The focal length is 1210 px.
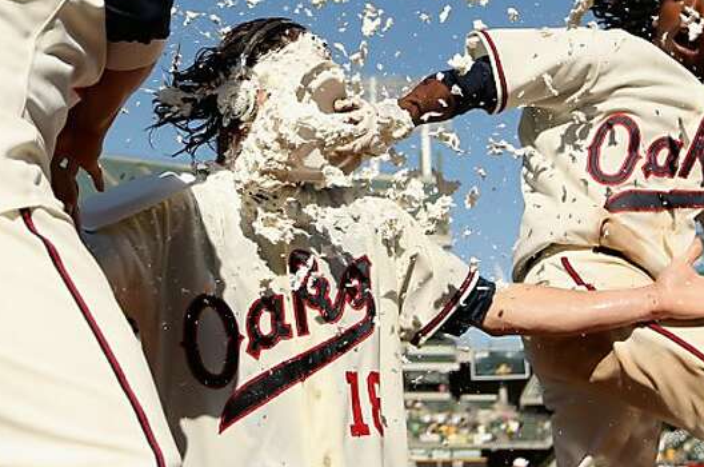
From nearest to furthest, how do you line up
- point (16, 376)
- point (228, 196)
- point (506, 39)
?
point (16, 376) < point (228, 196) < point (506, 39)

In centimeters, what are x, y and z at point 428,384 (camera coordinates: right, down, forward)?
(23, 45, 367)

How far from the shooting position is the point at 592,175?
12.1ft

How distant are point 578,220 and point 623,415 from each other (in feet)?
1.91

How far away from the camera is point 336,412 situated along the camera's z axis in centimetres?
264

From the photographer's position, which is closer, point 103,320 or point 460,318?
point 103,320

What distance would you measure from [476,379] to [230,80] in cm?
104

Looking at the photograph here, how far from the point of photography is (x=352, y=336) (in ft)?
9.03

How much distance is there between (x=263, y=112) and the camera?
8.91ft

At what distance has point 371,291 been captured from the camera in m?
2.86

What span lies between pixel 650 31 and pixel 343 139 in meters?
1.90

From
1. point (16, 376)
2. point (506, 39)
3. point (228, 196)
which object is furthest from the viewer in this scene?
point (506, 39)

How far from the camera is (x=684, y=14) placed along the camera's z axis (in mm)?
3983

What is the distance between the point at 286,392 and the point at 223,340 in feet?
0.57

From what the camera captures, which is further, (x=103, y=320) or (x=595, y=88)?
(x=595, y=88)

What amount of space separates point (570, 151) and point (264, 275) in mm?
1383

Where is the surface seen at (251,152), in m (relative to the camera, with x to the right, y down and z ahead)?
(-0.22, -0.18, 2.65)

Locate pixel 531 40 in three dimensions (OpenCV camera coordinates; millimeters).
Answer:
(504, -544, 3423)

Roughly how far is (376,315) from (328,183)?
1.09ft

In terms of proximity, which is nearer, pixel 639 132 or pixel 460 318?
pixel 460 318

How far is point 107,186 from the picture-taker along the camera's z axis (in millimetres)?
2377

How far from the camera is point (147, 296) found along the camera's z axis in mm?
2532

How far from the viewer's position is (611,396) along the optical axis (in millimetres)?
3534
